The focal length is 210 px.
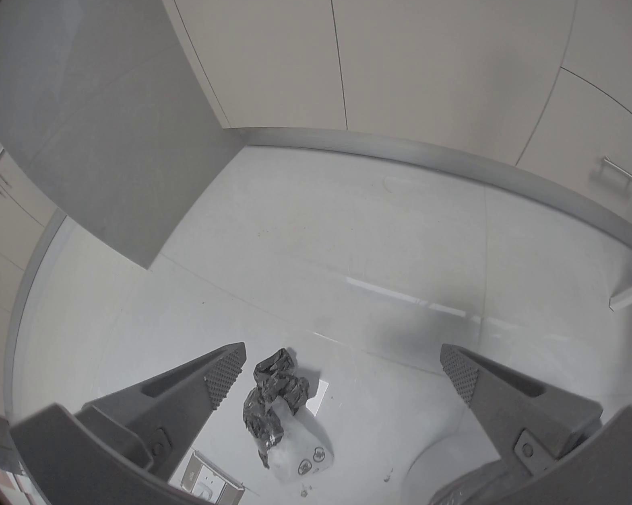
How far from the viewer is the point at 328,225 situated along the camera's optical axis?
0.45 meters

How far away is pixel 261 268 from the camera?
428mm

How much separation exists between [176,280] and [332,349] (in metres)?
0.40

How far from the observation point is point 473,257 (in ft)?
1.12

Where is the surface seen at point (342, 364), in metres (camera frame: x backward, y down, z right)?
(-0.312, 0.182, 0.040)

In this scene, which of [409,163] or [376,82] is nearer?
[376,82]

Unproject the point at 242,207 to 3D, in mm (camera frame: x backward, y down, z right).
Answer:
(-529, -117, -193)

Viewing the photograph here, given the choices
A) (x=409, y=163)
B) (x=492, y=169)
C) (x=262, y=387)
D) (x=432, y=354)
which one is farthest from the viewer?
(x=409, y=163)

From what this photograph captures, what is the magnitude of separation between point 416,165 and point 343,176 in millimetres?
198

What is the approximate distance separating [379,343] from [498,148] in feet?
1.43

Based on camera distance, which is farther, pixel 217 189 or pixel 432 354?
pixel 217 189

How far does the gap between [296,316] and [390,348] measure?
0.17 metres

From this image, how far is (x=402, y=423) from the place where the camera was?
9.71 inches

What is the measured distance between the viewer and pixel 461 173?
1.413 ft

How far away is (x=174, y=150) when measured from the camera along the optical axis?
0.47 meters

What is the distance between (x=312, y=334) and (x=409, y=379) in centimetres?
17.6

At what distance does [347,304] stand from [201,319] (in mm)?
301

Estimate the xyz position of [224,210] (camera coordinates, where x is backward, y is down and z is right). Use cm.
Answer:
(-53.6, -11.0, -24.7)

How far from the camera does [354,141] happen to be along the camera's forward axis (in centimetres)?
50.0

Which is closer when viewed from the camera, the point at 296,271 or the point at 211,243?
the point at 296,271

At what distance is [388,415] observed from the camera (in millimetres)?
259

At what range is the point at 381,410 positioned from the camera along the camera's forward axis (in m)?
0.27

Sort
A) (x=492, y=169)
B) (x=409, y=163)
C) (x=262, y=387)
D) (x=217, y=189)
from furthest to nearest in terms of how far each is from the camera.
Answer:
(x=217, y=189)
(x=409, y=163)
(x=492, y=169)
(x=262, y=387)
